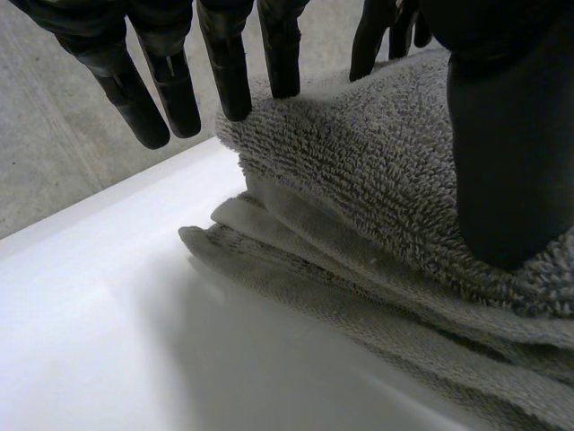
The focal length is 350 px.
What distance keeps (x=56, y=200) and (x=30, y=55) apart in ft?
0.68

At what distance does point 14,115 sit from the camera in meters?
0.49

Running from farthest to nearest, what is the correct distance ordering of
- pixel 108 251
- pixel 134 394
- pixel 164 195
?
1. pixel 164 195
2. pixel 108 251
3. pixel 134 394

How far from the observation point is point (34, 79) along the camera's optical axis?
0.50 metres

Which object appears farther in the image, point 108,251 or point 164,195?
point 164,195

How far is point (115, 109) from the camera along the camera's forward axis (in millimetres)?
564

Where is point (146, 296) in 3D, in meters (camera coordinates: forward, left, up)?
(0.253, 0.102, -0.057)

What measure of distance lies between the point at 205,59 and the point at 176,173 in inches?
10.37

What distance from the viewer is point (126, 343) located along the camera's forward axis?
0.711 ft

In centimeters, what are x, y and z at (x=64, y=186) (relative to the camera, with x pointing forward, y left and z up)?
(53.9, 34.5, 5.0)

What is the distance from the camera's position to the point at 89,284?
289mm

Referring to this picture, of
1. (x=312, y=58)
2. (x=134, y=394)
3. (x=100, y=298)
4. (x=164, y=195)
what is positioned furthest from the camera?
(x=312, y=58)

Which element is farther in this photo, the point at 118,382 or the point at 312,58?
the point at 312,58

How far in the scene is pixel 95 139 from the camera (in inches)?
21.83

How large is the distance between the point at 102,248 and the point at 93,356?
15.1cm

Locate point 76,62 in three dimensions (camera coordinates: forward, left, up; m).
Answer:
(0.523, 0.317, 0.234)

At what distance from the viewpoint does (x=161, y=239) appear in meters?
0.32

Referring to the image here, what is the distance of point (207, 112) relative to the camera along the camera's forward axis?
655 millimetres

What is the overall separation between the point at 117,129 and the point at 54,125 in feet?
0.28

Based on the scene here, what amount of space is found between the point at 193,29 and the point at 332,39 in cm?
33.5

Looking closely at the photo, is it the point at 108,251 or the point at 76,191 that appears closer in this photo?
the point at 108,251

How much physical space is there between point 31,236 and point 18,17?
0.30m

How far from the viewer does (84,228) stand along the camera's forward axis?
1.336ft
